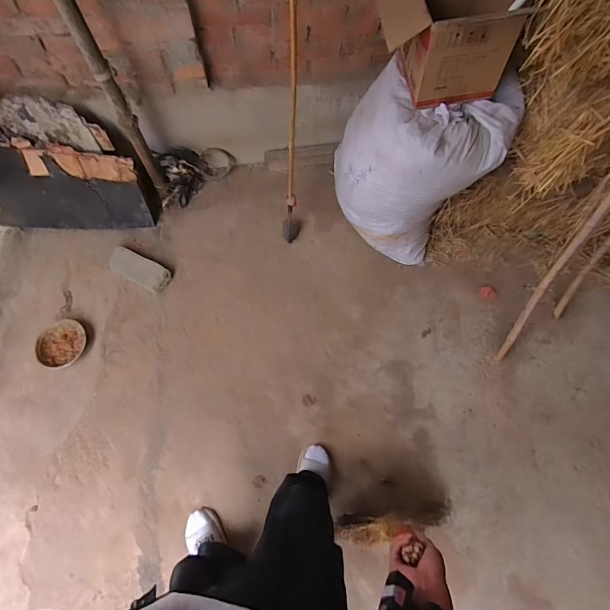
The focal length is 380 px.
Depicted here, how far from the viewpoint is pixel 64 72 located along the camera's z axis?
1315mm

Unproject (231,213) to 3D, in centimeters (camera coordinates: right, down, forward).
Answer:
(-33.8, -42.0, 173.0)

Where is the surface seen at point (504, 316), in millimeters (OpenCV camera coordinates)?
(822, 46, 1547)

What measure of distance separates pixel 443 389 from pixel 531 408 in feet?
1.100

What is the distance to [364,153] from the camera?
1.263m

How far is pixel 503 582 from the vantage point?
3.877 feet

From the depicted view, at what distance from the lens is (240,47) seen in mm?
1292

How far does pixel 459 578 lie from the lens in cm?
119.0

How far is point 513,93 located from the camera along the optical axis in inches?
43.71

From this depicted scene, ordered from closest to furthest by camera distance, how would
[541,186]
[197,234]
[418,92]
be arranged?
[418,92], [541,186], [197,234]

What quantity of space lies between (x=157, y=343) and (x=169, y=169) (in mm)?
792

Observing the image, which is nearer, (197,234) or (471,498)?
(471,498)

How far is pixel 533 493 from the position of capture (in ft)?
4.213

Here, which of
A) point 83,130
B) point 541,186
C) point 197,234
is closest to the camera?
point 541,186

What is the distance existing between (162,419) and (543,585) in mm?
1350

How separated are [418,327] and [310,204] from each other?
0.709 m

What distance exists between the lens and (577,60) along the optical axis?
873 mm

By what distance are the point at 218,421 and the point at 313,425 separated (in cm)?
34.3

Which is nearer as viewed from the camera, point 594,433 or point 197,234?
point 594,433

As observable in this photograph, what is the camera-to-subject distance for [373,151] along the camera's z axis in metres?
1.222

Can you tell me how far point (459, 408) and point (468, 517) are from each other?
13.78 inches

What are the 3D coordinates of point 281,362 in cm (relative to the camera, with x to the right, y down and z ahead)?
(-9.8, 23.7, 155.4)

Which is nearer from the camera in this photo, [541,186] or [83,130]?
[541,186]
